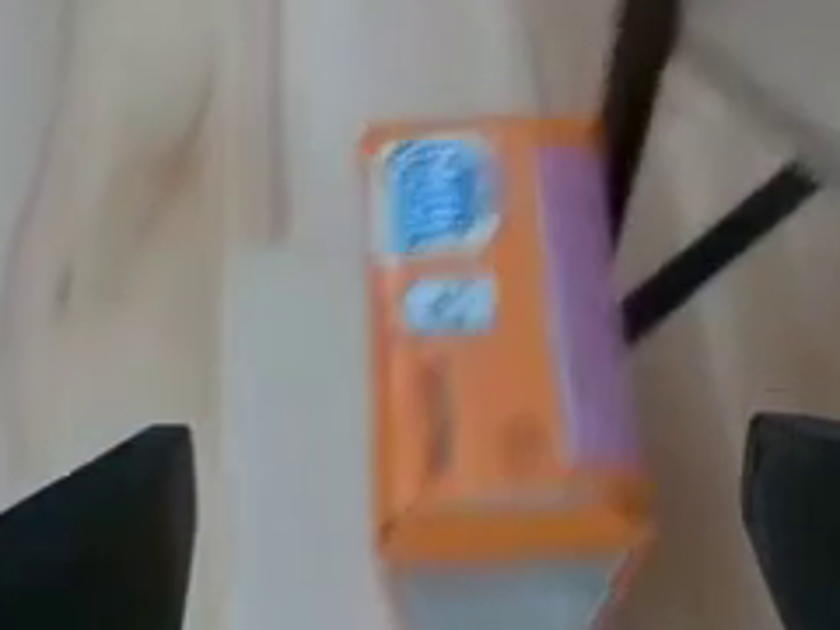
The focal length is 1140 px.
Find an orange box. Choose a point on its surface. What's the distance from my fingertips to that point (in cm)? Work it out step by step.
Where the fingertips would meet: pixel (464, 475), depth ≈ 11.0 cm
Orange box: pixel (509, 477), depth ≈ 15.7 cm
Ahead = object depth - fingertip depth = 15.7 - 11.0 = 4.7 cm
Right of the fingertips ≈ 1.1 cm
Down from the fingertips ≈ 0.9 cm
Total distance = √(ahead² + right² + down²) = √(4.7² + 1.1² + 0.9²) = 4.9 cm
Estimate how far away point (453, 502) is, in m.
0.157
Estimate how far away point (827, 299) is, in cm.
30.1
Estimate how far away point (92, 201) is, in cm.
33.6
